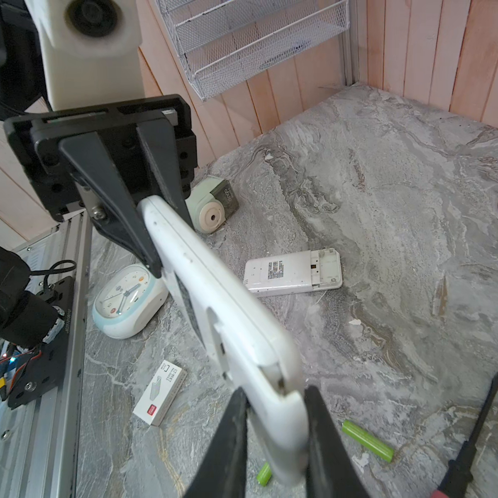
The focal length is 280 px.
> Suppose the barcode near (275, 267) gets towed away from the green battery near (352, 429). Which side of the barcode near (275, 267) is at the front, left or right?
left
> If the image were rotated a full 360 degrees, which side would the green battery near (352, 429) be on, right or left?
right
> Dragging both straight at the camera, does the barcode near (275, 267) reach it before the green battery near (352, 429)?
no
